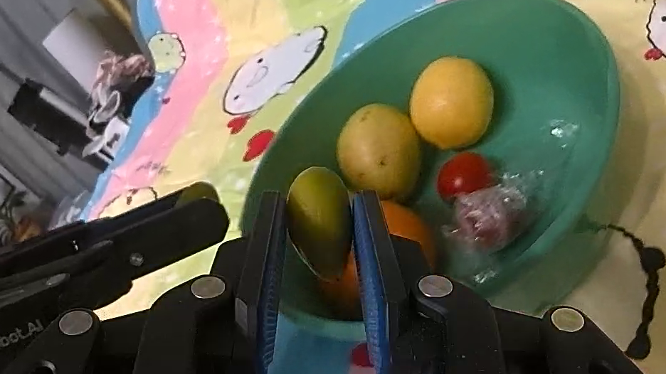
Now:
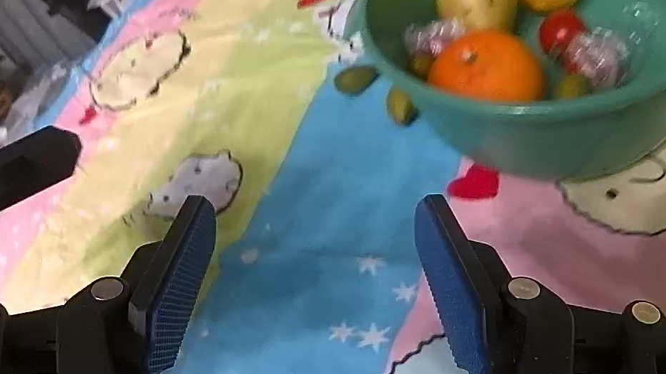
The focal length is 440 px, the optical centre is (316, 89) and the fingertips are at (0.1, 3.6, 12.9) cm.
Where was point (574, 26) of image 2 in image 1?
[473, 170]
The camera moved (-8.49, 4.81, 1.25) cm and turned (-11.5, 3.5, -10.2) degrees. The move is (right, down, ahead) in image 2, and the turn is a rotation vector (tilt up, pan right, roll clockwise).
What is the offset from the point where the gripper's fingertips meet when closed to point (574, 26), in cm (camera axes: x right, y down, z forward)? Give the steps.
Same point in image 1: (473, 170)
Lens distortion: too large to triangulate
Estimated depth ≈ 22.0 cm
Right of the camera ≈ 14.9 cm
Down from the camera ≈ -3.7 cm
From the fingertips = (right, down, depth) − fingertips = (14.9, -3.7, 22.0) − (0.1, 3.6, 12.9) = (14.8, -7.3, 9.1) cm
Between the fingers? no
